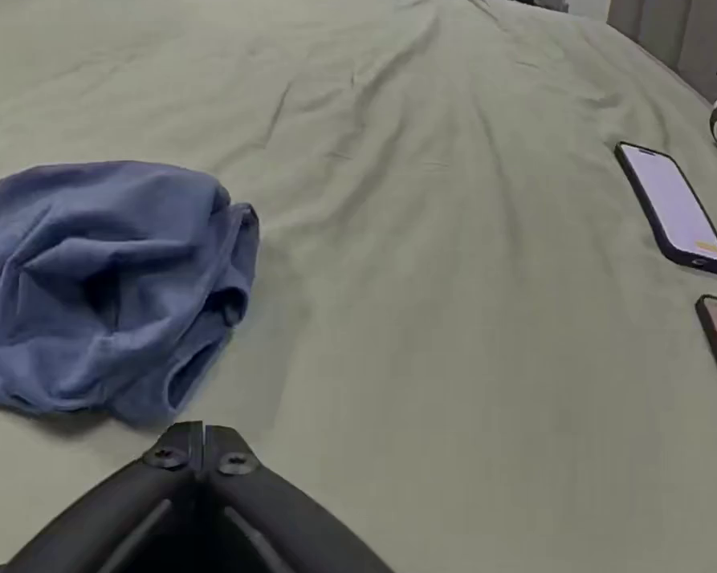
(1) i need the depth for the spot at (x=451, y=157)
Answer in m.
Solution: 0.355 m
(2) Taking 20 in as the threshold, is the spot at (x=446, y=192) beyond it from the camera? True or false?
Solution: False
